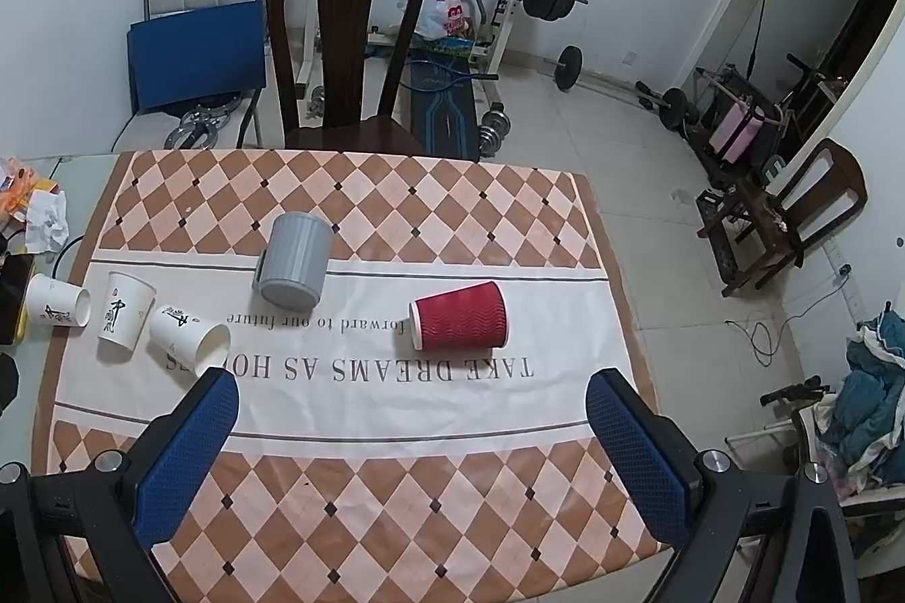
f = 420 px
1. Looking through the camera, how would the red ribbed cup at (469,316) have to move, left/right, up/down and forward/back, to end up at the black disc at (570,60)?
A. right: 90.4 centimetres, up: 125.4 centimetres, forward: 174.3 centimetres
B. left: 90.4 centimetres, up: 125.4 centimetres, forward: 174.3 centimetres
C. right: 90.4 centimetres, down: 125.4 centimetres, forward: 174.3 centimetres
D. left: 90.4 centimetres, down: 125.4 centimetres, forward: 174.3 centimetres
A.
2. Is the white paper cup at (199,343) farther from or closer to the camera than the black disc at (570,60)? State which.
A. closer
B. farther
A.
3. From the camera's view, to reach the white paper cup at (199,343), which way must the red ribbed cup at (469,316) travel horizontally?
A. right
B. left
B.
